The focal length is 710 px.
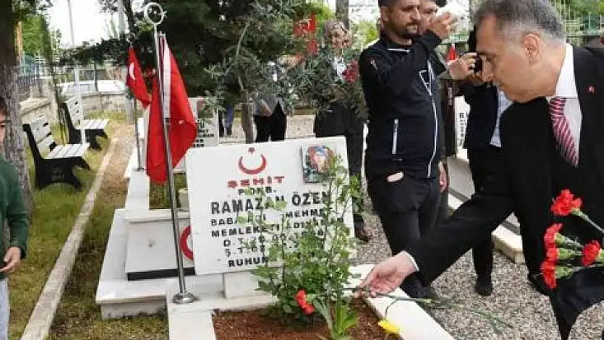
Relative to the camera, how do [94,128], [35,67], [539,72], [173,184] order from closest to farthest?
1. [539,72]
2. [173,184]
3. [94,128]
4. [35,67]

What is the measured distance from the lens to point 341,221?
346 centimetres

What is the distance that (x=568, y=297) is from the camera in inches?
76.3

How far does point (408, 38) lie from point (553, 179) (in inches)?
73.7

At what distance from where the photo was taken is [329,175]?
3.71m

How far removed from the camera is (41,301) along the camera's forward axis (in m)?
4.69

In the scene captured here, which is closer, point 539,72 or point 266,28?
point 539,72

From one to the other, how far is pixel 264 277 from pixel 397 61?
1269mm

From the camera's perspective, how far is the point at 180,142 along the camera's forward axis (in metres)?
4.37

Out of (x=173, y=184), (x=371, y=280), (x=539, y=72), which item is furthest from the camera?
(x=173, y=184)

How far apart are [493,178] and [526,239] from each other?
0.25m

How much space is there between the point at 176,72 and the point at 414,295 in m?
1.87

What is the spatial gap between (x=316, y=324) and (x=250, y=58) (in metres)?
1.98

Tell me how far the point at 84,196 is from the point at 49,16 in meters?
2.24

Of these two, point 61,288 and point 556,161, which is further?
point 61,288

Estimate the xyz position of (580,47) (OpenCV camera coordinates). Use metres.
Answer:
(0.77, -0.34, 1.93)

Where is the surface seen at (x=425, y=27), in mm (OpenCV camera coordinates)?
(647, -746, 3679)

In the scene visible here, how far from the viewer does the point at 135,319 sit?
4640mm

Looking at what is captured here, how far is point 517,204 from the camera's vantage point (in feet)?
6.84

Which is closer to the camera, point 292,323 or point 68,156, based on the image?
point 292,323

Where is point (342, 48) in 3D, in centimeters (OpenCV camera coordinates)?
(29, -86, 499)

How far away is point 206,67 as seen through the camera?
562cm

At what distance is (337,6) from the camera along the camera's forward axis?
6868mm
